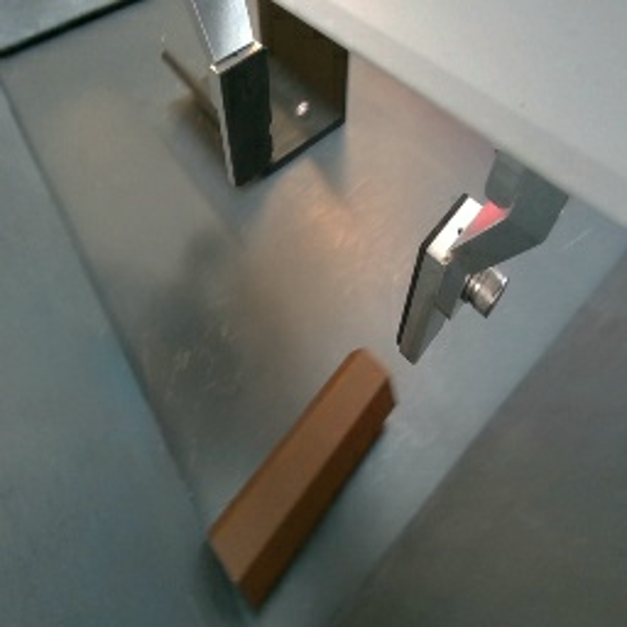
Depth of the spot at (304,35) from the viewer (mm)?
318

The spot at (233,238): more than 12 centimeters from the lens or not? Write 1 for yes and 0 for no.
1

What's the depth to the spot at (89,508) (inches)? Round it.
6

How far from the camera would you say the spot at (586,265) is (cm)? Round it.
26

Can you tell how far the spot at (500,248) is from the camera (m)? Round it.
0.09

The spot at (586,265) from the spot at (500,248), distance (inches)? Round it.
8

